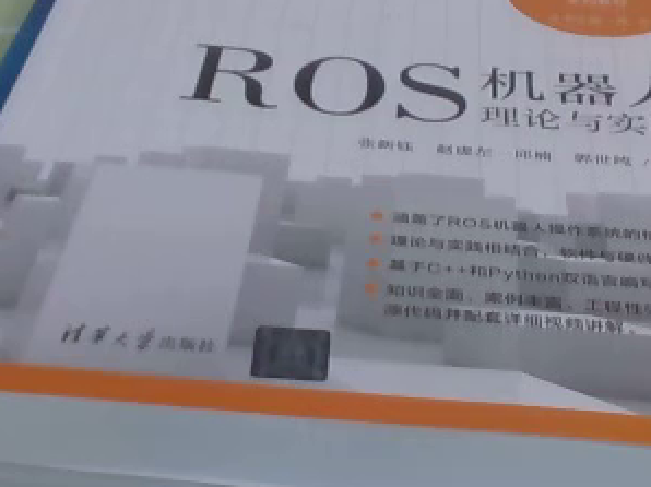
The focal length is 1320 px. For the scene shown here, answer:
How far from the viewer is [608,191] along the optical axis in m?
0.307

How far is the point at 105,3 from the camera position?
0.371 m

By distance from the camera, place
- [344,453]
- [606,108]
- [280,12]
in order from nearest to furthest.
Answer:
[344,453] → [606,108] → [280,12]

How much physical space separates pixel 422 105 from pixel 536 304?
0.078 m

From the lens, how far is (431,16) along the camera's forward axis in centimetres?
37.0

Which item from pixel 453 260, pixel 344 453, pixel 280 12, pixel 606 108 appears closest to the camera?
pixel 344 453

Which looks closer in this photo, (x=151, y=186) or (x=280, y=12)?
(x=151, y=186)

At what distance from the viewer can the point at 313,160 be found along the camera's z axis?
1.031 ft

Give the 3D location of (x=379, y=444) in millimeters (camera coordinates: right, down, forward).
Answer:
(10, 39, 251)

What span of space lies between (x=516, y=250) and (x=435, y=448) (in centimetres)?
5.8

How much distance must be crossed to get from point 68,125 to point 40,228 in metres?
0.040

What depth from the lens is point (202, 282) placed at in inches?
10.94

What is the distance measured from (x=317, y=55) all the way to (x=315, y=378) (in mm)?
122

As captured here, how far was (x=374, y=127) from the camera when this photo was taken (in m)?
0.326

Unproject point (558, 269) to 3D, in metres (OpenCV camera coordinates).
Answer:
(0.050, 0.006, 0.284)

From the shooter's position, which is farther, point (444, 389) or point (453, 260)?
point (453, 260)

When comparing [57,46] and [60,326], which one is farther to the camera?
[57,46]

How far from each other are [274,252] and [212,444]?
50mm

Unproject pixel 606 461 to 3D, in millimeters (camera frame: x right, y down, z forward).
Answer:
(53, 41, 248)

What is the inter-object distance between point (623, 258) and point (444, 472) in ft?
0.220

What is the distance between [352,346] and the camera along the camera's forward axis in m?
0.264

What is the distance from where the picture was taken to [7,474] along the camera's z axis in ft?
0.877

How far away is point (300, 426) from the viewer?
25.0cm
